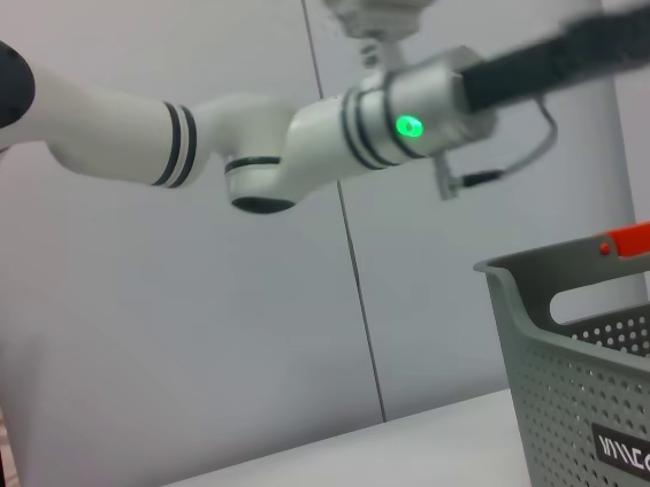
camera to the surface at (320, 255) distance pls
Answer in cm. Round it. That's 82 cm.
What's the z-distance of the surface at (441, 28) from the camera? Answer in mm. The depth is 827 mm.
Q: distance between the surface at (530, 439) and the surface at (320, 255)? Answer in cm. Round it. 38 cm or so.
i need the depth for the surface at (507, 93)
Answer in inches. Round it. Depth: 17 in.
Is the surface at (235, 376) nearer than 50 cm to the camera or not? no
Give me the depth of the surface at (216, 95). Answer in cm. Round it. It's 79 cm away.
